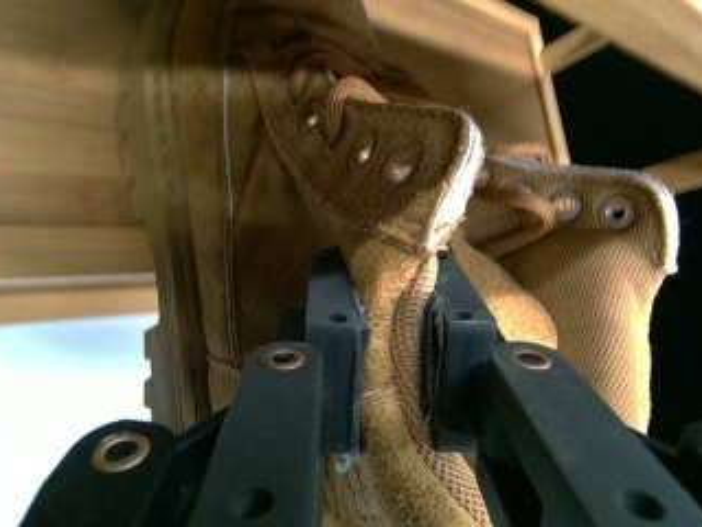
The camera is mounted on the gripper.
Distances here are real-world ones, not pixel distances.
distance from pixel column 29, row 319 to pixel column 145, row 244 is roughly 18.6 cm
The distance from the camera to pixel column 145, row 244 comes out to 19.5 cm.
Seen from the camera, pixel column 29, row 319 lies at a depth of 31.6 cm.
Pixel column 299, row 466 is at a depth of 5.4 cm.
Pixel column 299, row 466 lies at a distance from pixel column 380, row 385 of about 3.4 cm.
